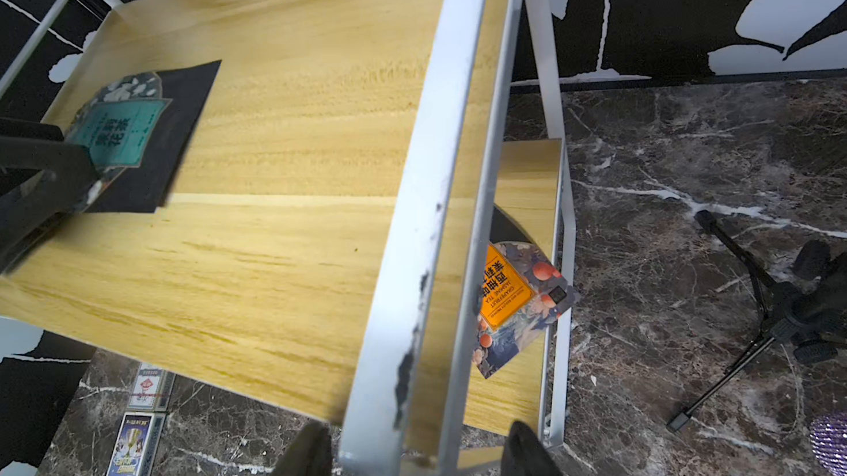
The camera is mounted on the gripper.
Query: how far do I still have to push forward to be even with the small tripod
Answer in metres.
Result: I'd say 0.148 meters.
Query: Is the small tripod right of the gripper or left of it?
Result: Right, as far as I can tell.
